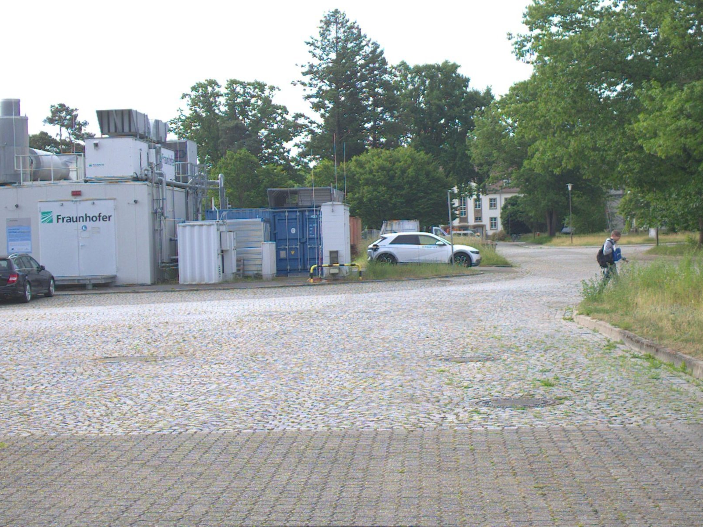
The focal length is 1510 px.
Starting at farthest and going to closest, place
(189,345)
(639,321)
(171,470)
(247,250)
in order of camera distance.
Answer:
(247,250)
(639,321)
(189,345)
(171,470)

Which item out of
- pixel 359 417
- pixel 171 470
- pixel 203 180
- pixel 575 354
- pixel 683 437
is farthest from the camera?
pixel 203 180

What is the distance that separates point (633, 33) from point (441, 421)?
59092 millimetres

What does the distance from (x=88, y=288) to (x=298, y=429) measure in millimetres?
39237

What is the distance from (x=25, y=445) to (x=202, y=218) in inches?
1895

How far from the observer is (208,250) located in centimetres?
5065

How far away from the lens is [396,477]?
936 cm

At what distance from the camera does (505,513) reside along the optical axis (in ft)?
26.6

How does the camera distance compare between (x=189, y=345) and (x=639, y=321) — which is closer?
(x=189, y=345)

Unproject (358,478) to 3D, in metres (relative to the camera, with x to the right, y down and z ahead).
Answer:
(0.04, 1.32, 9.30)

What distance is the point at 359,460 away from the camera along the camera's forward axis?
1005 centimetres

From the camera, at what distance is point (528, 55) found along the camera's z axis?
78.8m

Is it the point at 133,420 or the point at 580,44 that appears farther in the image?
the point at 580,44

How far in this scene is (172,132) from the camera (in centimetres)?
5707

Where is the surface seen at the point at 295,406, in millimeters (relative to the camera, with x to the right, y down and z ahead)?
(-492, 1255, 13272)

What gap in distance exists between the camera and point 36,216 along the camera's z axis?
5101cm

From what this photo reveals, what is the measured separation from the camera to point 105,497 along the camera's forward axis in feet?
29.0

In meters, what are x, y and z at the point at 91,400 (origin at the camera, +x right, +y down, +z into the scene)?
(-2.50, 1.31, 14.43)

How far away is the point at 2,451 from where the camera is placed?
425 inches

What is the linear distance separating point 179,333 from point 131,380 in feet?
27.3

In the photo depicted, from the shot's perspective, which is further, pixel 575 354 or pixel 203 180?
pixel 203 180

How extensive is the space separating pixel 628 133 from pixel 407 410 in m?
58.8

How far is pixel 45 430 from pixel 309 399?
9.34 feet
